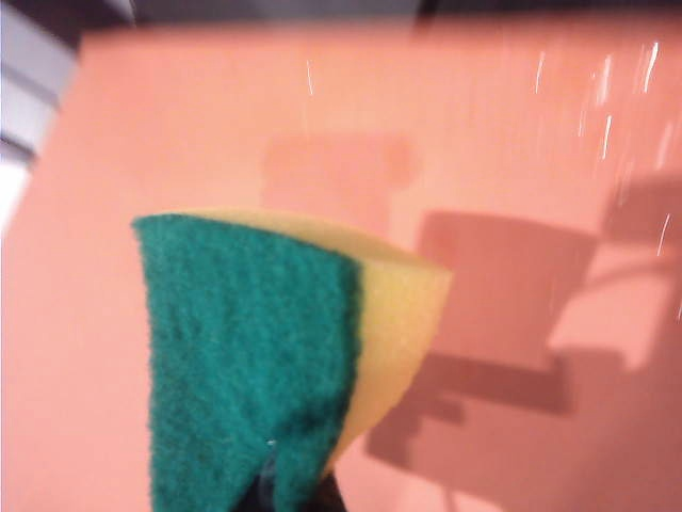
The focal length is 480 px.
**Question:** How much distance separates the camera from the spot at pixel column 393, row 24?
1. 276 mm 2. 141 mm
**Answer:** 1

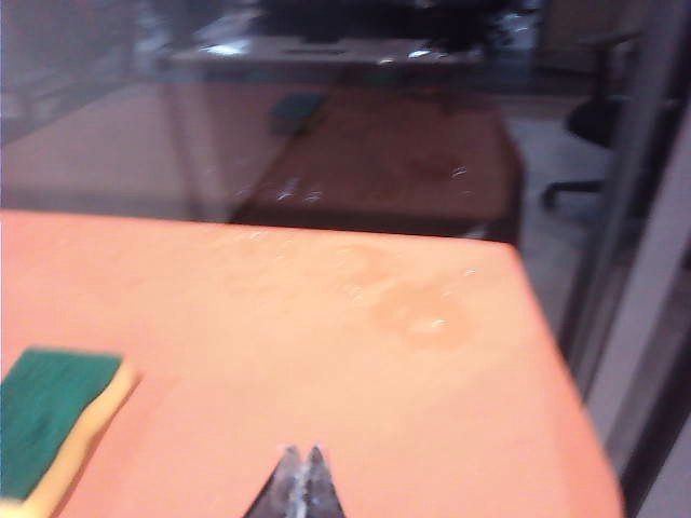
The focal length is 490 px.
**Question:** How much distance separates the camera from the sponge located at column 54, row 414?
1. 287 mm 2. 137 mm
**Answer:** 1

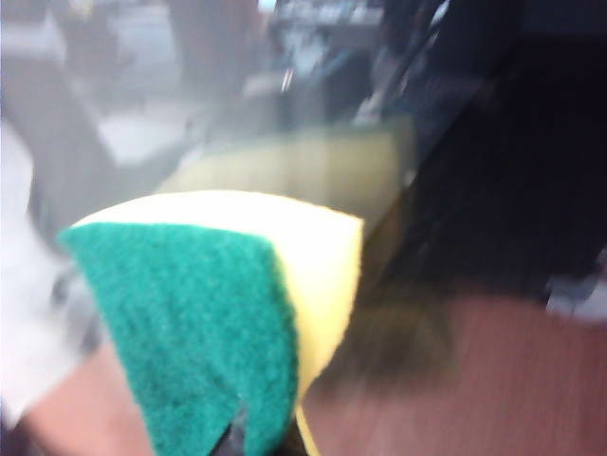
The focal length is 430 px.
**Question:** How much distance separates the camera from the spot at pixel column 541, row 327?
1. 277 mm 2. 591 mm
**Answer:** 2

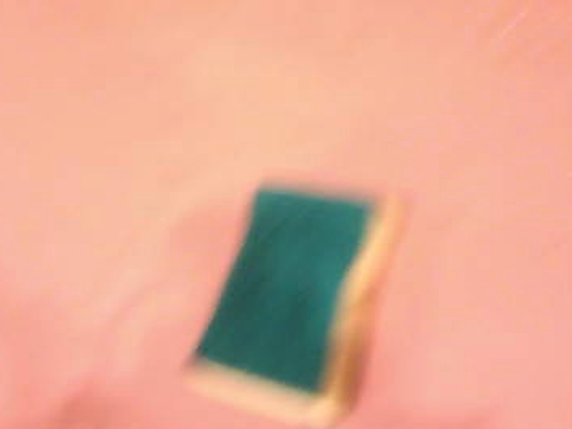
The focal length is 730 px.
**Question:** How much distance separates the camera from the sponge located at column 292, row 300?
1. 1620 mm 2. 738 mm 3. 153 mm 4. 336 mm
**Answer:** 4

